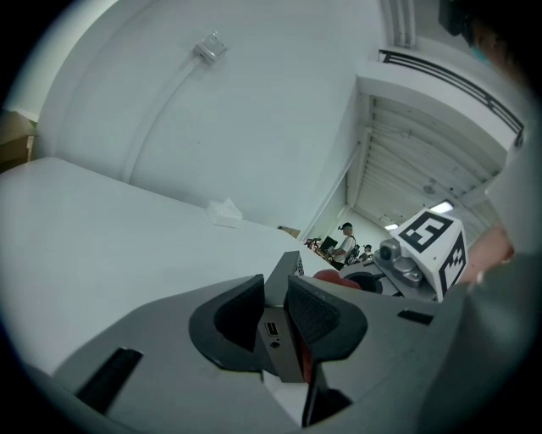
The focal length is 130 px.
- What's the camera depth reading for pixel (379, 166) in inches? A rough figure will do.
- about 87 in
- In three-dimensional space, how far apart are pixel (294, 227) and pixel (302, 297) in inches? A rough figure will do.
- about 58 in
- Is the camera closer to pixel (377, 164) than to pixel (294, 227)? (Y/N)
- N
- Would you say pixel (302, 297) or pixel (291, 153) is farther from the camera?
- pixel (291, 153)
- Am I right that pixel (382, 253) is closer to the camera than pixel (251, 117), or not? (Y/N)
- Y
